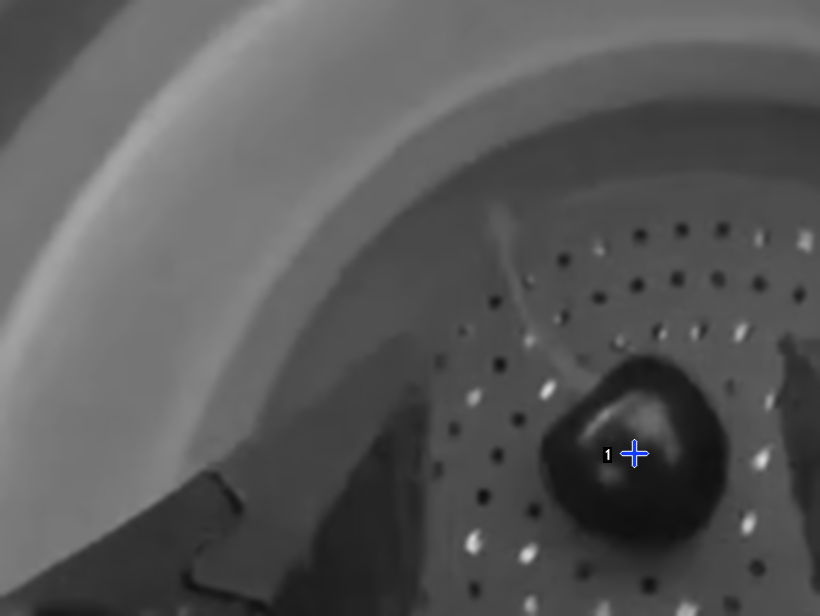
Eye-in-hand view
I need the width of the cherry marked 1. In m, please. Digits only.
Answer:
0.024
